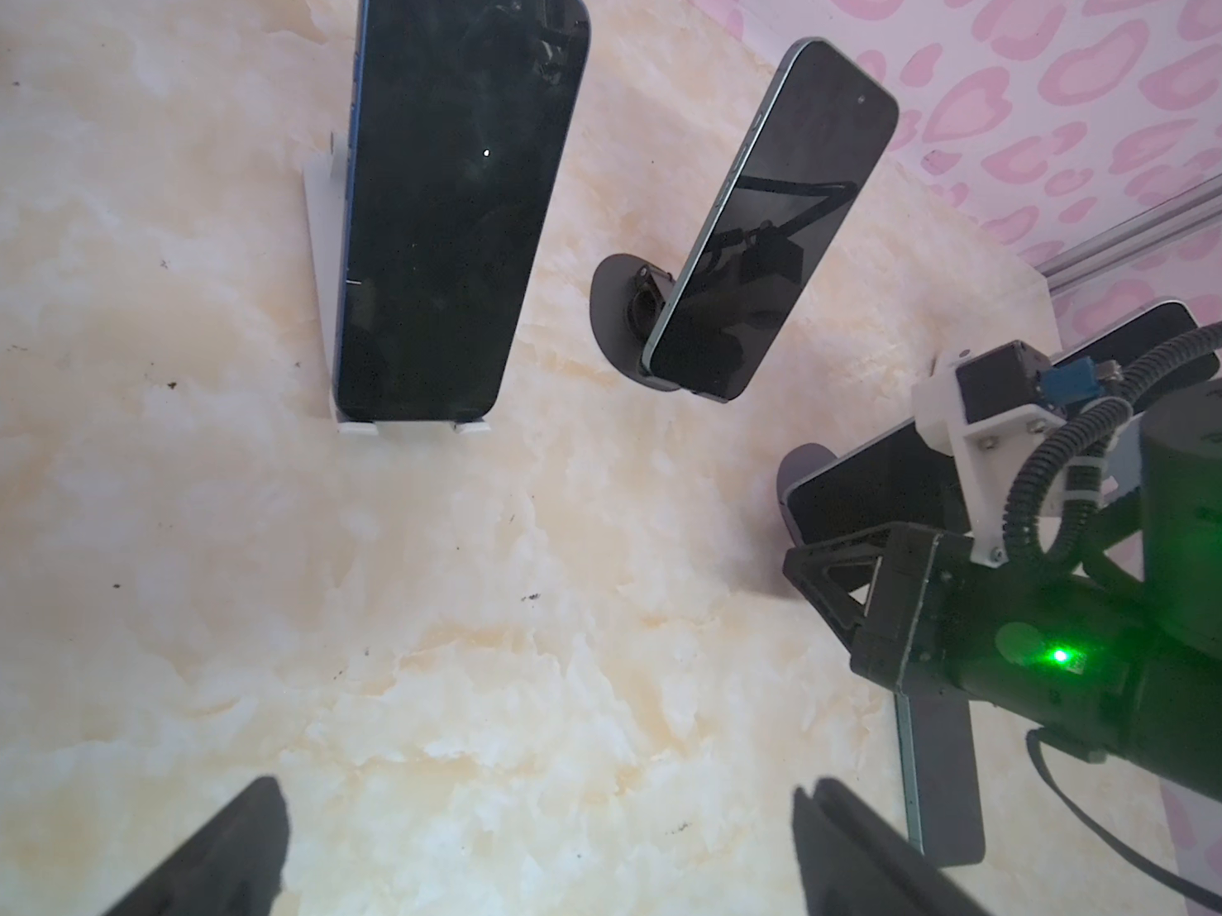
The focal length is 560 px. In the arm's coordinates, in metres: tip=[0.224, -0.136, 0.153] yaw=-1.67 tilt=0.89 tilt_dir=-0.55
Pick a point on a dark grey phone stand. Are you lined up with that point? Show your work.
Dark grey phone stand: pixel (630, 288)
Where the gripper would land if lowered vertically: (355, 741)
Offset right in the picture ≈ 0.140 m
Offset up in the picture ≈ 0.235 m
Picture right, in the arm's axes = (cos(yaw), sin(yaw)) = (cos(-1.67), sin(-1.67)) = (-0.099, -0.995)
Picture up, in the arm's axes = (-sin(yaw), cos(yaw)) = (0.995, -0.099)
Move = offset right × picture right + offset up × picture up = 0.140 × (-0.099, -0.995) + 0.235 × (0.995, -0.099) = (0.220, -0.163) m
Target = tip + move = (0.224, -0.136) + (0.220, -0.163) = (0.444, -0.299) m
Length of the move = √(0.220² + (-0.163)²) = 0.274 m
Lined up (within 0.02 m)? 0.274 ≥ 0.02, so no
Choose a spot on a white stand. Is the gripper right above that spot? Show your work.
White stand: pixel (326, 168)
Where the gripper would land if lowered vertically: (355, 741)
Offset right in the picture ≈ -0.036 m
Offset up in the picture ≈ 0.235 m
Picture right, in the arm's axes = (cos(yaw), sin(yaw)) = (cos(-1.67), sin(-1.67)) = (-0.099, -0.995)
Picture up, in the arm's axes = (-sin(yaw), cos(yaw)) = (0.995, -0.099)
Move = offset right × picture right + offset up × picture up = -0.036 × (-0.099, -0.995) + 0.235 × (0.995, -0.099) = (0.237, 0.013) m
Target = tip + move = (0.224, -0.136) + (0.237, 0.013) = (0.461, -0.123) m
Length of the move = √(0.237² + 0.013²) = 0.237 m
Lined up (within 0.02 m)? 0.237 ≥ 0.02, so no
